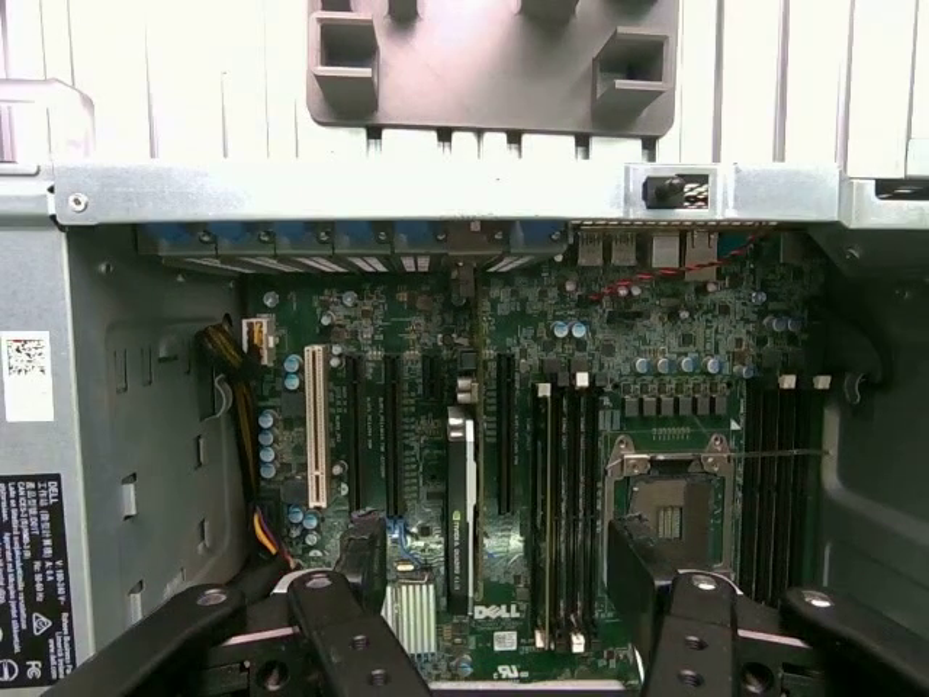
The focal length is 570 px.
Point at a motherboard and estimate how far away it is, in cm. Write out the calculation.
Location: (508, 410)
Endpoints: (260, 450), (740, 457)
Span in pixels = sqrt((740 - 260)^2 + (457 - 450)^2) = 480 px
Physical span ≈ 26.5 cm
Distance = focal length * physical span / span in pixels = 570 * 26.5 / 480 = 31.5 cm
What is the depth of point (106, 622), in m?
0.176
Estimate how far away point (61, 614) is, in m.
0.167
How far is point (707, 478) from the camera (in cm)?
32.6
